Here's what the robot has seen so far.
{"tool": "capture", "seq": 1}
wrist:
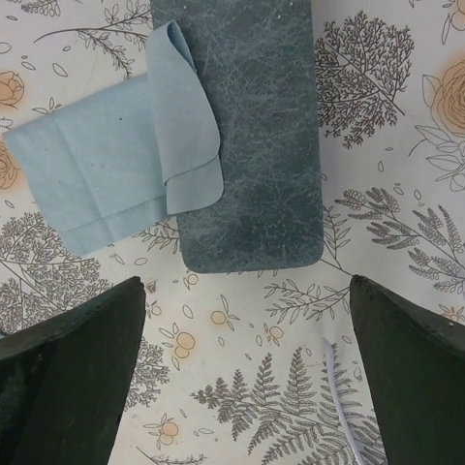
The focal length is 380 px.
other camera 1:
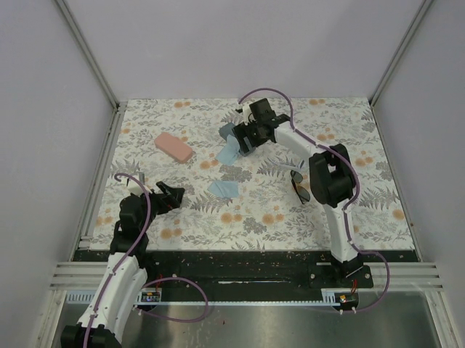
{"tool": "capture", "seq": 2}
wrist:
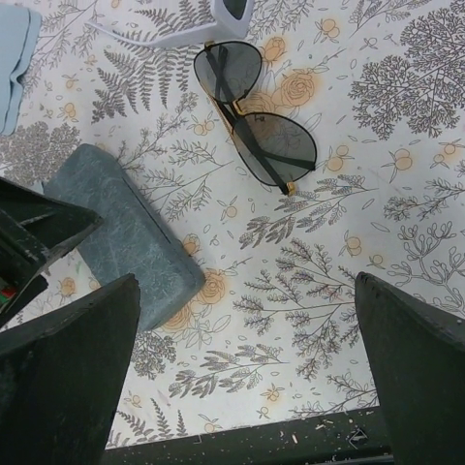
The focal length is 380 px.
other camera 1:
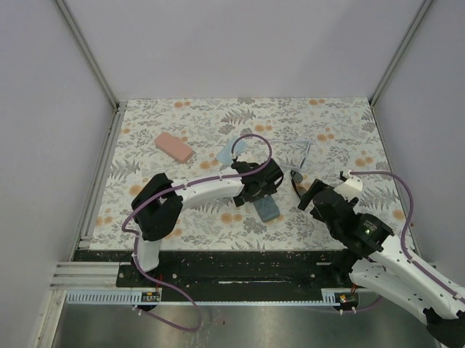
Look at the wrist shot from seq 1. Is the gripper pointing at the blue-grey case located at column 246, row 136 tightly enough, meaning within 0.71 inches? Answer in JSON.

{"value": false}

